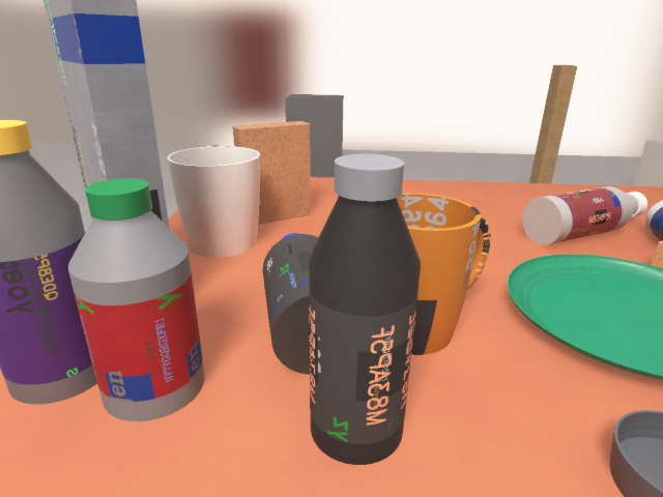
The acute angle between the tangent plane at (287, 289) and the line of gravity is 53 degrees.
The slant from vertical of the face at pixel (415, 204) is 0 degrees.
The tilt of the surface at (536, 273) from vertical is 63 degrees.
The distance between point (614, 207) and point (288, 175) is 15 inches.
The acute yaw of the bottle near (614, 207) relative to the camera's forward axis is 65 degrees.
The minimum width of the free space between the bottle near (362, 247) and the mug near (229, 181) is 9 inches.
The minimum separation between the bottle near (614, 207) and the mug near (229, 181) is 12 inches.
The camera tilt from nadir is 66 degrees.
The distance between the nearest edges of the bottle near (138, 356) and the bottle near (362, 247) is 3 inches.
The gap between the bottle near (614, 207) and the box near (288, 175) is 10 inches.
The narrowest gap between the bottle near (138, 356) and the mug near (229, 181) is 6 inches.
